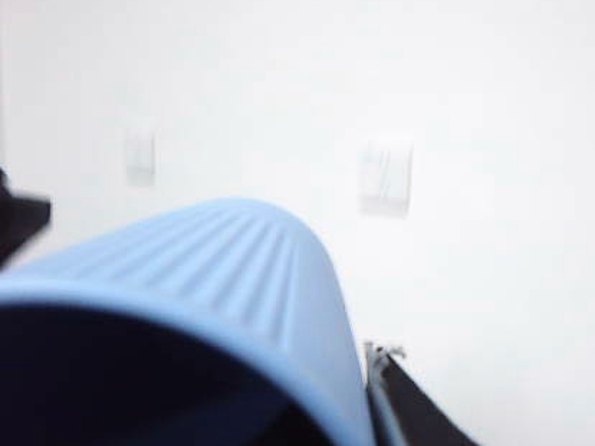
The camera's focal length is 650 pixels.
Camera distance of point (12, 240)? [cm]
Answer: 47.3 centimeters
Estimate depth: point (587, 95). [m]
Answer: 0.760 meters
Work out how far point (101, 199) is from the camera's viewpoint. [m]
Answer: 1.198 meters
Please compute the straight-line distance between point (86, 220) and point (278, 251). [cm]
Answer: 115.5 centimeters
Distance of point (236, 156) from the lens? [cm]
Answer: 104.2 centimeters
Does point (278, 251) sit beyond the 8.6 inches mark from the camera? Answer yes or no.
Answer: no
